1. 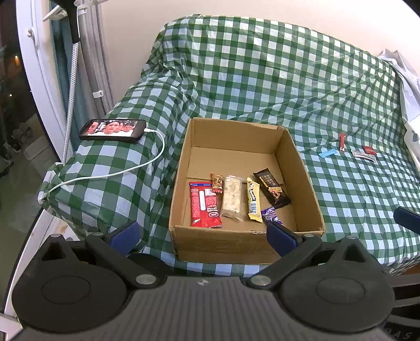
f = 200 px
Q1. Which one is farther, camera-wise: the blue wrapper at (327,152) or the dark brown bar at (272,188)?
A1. blue wrapper

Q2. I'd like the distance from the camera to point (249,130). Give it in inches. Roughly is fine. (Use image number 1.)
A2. 21

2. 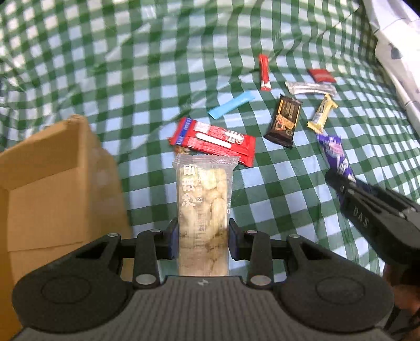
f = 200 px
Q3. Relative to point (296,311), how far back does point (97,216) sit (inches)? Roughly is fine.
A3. 5

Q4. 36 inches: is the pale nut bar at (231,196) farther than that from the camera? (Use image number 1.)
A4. No

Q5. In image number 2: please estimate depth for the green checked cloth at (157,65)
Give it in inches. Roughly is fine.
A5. 14

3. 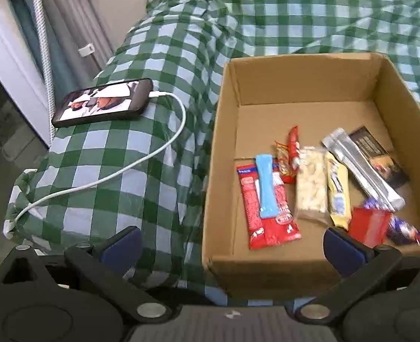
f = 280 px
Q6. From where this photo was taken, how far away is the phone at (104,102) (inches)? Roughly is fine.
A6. 14

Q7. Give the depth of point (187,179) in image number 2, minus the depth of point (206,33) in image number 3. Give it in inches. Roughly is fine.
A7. -17

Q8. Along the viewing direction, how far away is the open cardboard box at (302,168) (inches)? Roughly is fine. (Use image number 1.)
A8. 16

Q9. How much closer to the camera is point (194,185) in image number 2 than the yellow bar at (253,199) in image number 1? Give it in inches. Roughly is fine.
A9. 11

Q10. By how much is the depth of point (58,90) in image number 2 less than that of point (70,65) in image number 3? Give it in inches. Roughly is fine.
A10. 15

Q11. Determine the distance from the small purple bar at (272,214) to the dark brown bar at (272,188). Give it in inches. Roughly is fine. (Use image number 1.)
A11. 3

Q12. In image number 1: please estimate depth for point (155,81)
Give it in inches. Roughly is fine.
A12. 24

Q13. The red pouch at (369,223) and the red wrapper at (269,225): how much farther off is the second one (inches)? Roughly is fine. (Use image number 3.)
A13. 2

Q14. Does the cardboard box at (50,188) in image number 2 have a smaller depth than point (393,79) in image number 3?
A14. Yes

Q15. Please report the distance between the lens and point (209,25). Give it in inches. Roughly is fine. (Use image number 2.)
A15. 13

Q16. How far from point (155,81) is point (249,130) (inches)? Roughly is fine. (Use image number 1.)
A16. 15

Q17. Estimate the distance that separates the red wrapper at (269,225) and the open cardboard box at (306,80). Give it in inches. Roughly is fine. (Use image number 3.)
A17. 10

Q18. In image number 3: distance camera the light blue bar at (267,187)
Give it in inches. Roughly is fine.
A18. 14

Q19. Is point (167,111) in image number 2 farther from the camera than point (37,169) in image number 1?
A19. No

